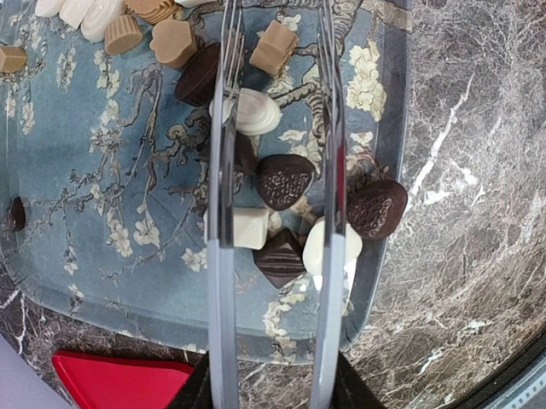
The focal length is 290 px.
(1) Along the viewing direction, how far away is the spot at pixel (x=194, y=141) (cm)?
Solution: About 16.3 centimetres
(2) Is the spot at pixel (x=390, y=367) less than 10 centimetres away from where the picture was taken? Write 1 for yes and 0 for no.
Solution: 0
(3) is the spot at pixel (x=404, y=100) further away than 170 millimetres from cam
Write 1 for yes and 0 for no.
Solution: 0
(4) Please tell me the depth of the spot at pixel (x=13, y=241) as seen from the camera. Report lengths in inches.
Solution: About 7.7 inches
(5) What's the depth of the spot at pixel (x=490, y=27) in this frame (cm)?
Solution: About 13.3 centimetres
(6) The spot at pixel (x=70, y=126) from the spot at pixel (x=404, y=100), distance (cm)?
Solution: About 21.2 centimetres
